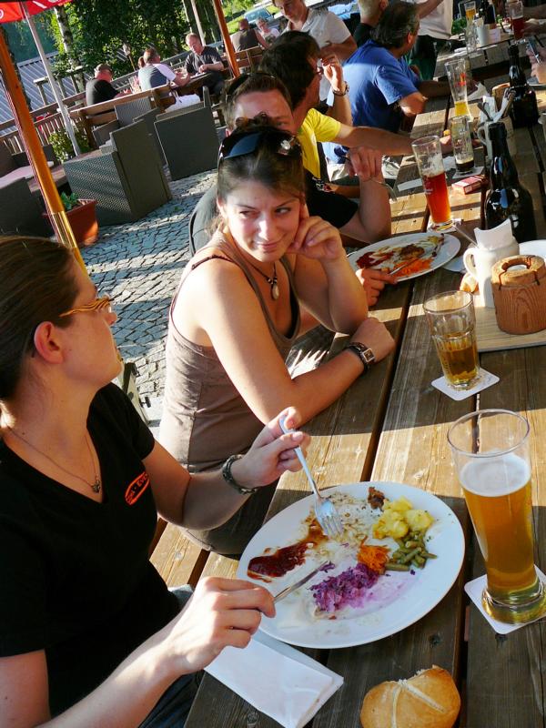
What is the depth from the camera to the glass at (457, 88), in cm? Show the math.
Edges: (454, 58), (461, 116)
Physical size across the line of sight ≈ 24.6 cm
Size in the image = √((461 - 454)² + (116 - 58)²) = 58 px
Focal length ≈ 740 px
Distance from the camera = focal length × physical size / size in the image = 740 × 24.6 / 58 = 313.9 cm
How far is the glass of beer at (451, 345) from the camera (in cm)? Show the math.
Edges: (447, 291), (462, 388)
Physical size across the line of sight ≈ 17.0 cm
Size in the image = √((462 - 447)² + (388 - 291)²) = 98 px
Distance from the camera = focal length × physical size / size in the image = 740 × 17.0 / 98 = 128.4 cm
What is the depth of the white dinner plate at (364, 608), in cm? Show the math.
Edges: (237, 565), (463, 565)
Physical size across the line of sight ≈ 30.1 cm
Size in the image = 463 - 237 = 226 px
Distance from the camera = focal length × physical size / size in the image = 740 × 30.1 / 226 = 98.6 cm
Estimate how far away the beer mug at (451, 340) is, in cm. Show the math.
Edges: (446, 292), (465, 389)
Physical size across the line of sight ≈ 17.2 cm
Size in the image = √((465 - 446)² + (389 - 292)²) = 99 px
Distance from the camera = focal length × physical size / size in the image = 740 × 17.2 / 99 = 128.6 cm
